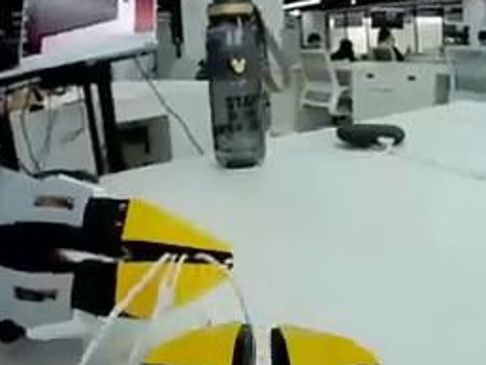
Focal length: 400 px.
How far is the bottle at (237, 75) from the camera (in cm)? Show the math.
Real span ~ 7.2 cm
Edges: (208, 75), (262, 75)
Span in the image = 262 - 208 = 54 px
Depth = focal length * real span / span in the image = 400 * 7.2 / 54 = 53.3 cm
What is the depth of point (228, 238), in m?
0.324
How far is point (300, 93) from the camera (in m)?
3.676
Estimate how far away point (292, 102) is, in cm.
375.4
